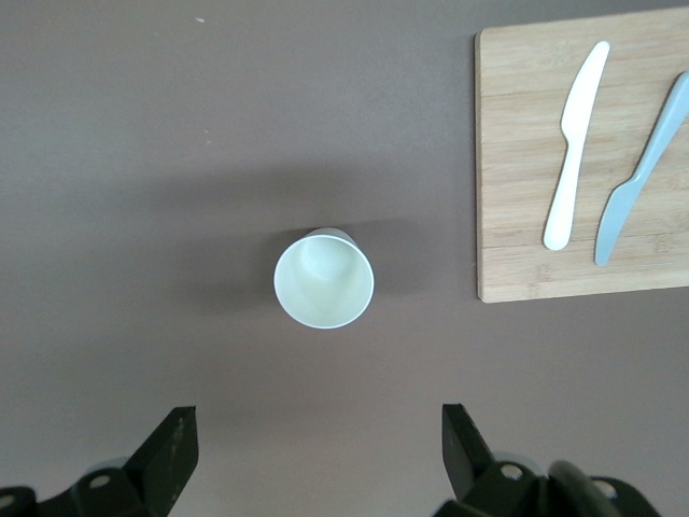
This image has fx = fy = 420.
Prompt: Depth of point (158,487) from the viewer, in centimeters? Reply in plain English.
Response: Along the camera's viewing axis, point (158,487) is 11.9 centimeters out.

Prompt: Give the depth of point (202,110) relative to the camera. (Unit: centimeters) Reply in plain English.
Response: From the lens, point (202,110) is about 36.3 centimeters away.

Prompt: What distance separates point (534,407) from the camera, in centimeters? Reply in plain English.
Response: From the viewpoint of this photo, point (534,407) is 44.3 centimeters away.

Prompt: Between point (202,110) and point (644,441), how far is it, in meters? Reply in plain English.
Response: The direct distance between point (644,441) and point (202,110) works out to 0.569 meters.

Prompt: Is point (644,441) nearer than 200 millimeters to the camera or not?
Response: no

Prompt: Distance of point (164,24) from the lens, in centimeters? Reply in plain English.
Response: Point (164,24) sits 34.5 centimeters from the camera.

